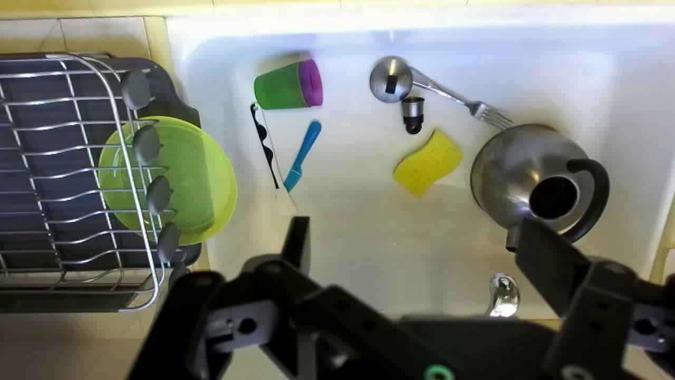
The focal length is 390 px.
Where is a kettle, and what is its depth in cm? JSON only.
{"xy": [511, 174], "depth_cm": 63.9}
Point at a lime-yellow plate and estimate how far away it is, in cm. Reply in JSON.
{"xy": [205, 182], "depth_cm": 54.1}
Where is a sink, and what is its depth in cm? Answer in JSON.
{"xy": [347, 233], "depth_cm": 78.2}
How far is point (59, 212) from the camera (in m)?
0.542
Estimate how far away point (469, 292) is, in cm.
81.9
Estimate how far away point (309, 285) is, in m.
0.105
